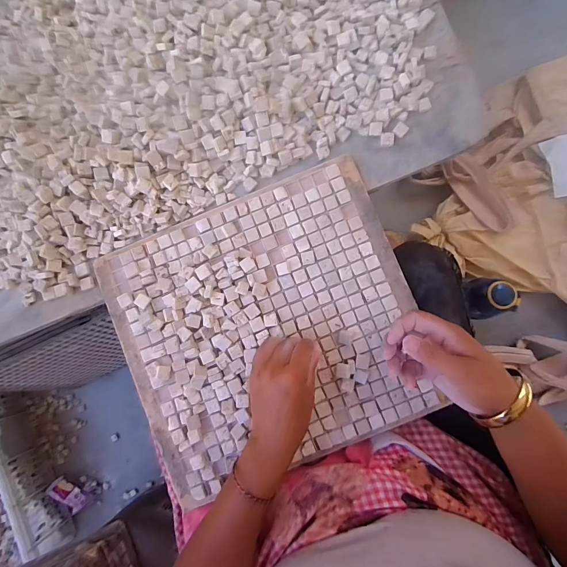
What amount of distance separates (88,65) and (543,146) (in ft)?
3.30

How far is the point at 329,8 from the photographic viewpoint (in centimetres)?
42.9

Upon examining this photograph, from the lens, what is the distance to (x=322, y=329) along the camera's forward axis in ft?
1.30

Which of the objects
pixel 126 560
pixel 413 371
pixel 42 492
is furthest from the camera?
pixel 42 492

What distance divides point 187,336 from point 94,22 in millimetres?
426

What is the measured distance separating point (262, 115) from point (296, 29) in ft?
0.39

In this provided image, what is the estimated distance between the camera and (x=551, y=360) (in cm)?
78.2

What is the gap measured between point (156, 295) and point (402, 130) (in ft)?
1.22

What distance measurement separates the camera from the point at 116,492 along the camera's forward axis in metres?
0.84

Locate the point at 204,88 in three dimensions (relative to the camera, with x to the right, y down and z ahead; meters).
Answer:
(-0.095, -0.235, 0.398)

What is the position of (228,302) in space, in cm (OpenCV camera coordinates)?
(-6.7, 2.3, 40.2)

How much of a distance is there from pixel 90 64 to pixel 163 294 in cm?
31.6

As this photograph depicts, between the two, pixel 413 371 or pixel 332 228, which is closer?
pixel 413 371

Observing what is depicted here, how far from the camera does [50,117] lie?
0.43 m

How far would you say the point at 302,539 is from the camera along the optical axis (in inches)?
12.90

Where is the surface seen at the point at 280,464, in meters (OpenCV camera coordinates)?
(-0.003, 0.177, 0.322)

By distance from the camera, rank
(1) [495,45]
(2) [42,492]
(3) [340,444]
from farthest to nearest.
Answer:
(1) [495,45] → (2) [42,492] → (3) [340,444]

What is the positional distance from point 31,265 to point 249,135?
0.32 metres

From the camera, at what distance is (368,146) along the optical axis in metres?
0.42

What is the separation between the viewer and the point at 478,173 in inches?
33.04

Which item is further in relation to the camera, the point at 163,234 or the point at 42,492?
the point at 42,492

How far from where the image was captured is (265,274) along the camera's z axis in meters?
0.41

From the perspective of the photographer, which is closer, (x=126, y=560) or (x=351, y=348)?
(x=351, y=348)
